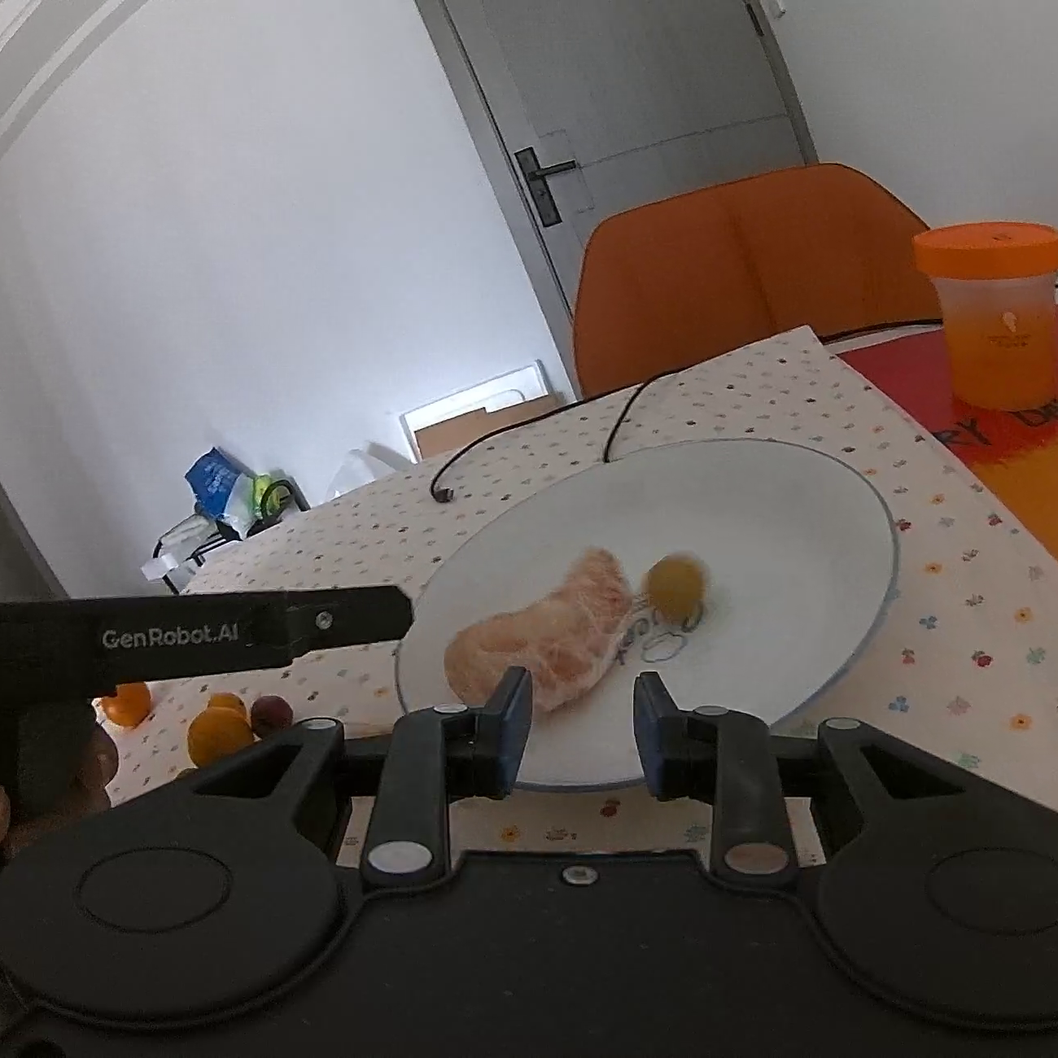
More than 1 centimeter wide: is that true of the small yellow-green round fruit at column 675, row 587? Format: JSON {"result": true}
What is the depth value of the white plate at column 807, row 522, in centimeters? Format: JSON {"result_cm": 25.0}
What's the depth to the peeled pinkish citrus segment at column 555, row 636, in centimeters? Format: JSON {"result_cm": 23.6}
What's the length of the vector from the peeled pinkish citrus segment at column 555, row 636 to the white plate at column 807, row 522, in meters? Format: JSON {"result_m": 0.118}
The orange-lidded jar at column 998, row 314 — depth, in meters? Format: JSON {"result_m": 0.270}
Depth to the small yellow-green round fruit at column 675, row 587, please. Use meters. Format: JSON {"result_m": 0.247}
